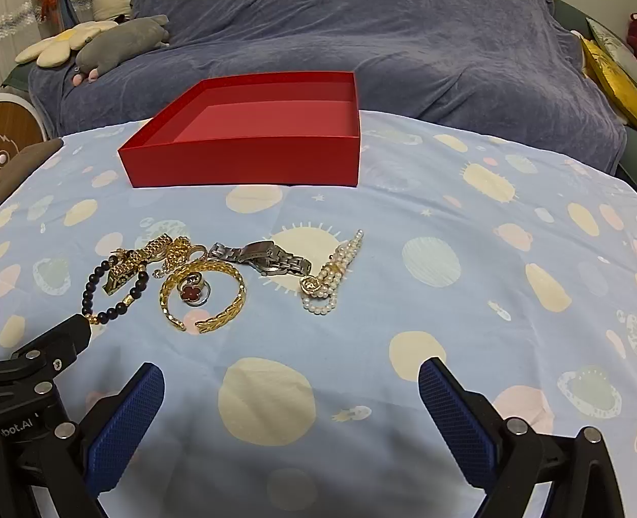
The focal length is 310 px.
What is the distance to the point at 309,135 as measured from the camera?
244 millimetres

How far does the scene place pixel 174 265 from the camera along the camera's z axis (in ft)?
0.710

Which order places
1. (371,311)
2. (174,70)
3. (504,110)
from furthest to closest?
1. (174,70)
2. (504,110)
3. (371,311)

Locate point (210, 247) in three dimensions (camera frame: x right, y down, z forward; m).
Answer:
(-0.082, -0.009, 0.228)

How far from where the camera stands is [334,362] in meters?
0.168

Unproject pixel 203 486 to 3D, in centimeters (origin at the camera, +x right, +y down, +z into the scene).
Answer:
(-5.4, 11.1, 11.6)

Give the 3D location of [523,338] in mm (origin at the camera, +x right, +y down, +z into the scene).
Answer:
(140, 51, 173)

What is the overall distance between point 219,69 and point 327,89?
0.529 meters

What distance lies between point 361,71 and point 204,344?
787mm

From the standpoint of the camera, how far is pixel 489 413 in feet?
0.240

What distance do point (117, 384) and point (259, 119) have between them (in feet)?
1.192

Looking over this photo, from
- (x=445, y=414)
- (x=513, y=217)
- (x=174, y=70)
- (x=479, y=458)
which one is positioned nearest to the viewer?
(x=479, y=458)

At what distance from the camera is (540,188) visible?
0.984 ft

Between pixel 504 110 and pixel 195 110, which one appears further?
pixel 504 110

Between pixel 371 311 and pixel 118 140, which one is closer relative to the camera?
pixel 371 311

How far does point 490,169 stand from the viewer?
12.57 inches

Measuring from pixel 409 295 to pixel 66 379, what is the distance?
0.780 feet

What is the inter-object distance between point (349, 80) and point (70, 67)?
1210 millimetres

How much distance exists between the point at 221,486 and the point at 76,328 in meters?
0.104

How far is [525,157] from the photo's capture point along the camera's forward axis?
35.2cm

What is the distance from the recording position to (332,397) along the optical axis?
153mm

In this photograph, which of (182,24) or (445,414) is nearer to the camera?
(445,414)

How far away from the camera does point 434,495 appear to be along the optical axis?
0.113 m
